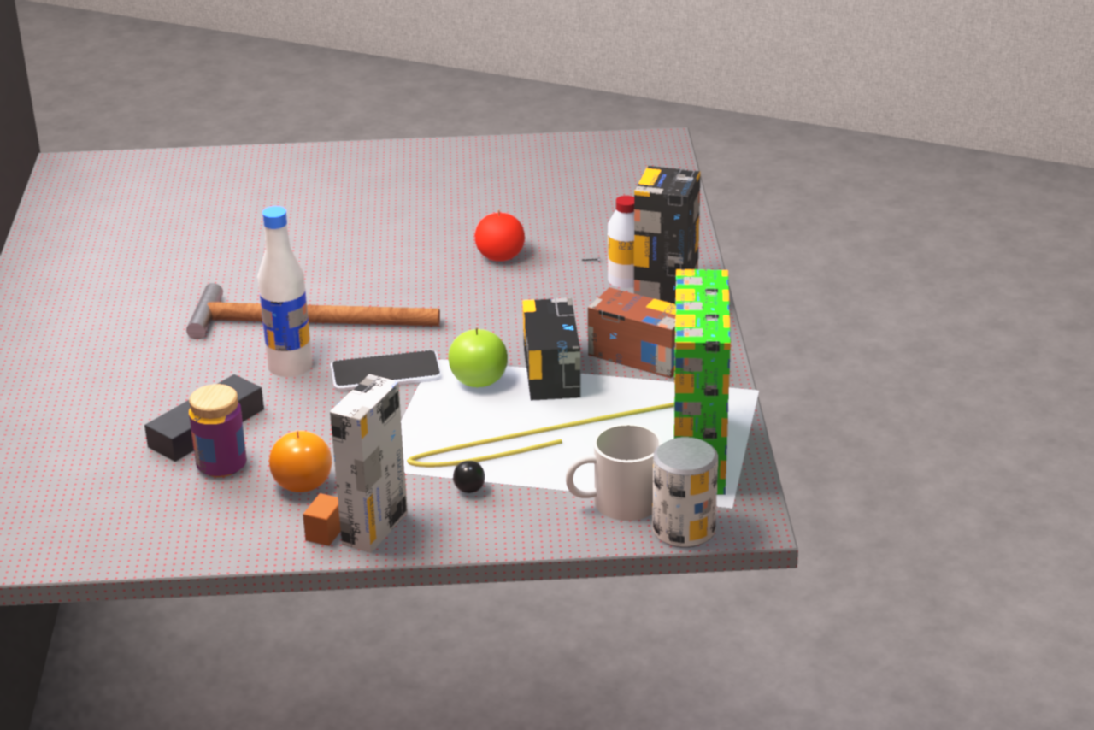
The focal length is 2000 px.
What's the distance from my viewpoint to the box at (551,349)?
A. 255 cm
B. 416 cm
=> A
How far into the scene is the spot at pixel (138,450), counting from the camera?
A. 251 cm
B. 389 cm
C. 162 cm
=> A
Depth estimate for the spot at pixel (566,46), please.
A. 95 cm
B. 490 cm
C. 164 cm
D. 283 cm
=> B
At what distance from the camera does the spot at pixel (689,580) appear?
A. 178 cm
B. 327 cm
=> B
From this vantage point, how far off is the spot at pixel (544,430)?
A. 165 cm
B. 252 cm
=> B
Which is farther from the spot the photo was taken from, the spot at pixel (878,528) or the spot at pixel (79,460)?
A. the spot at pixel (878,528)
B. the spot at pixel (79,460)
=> A
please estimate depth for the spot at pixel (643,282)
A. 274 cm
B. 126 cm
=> A
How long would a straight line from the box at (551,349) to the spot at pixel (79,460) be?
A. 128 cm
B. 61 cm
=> B
